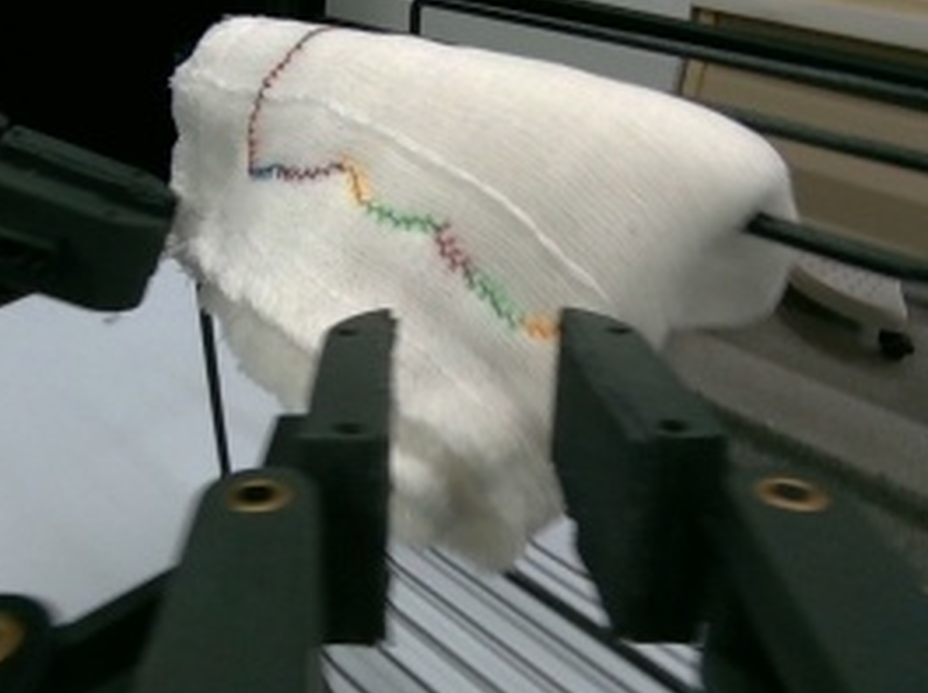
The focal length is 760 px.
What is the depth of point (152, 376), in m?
0.504
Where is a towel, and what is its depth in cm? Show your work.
Location: (474, 190)
Endpoints: (264, 388), (589, 75)
Size in pixels = sqrt((589 - 264)**2 + (388 - 75)**2) = 451 px
Actual size ~ 8.6 cm
Depth = focal length * actual size / size in pixels = 760 * 8.6 / 451 = 14.5 cm
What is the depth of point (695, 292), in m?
0.137
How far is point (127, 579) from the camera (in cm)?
37.4
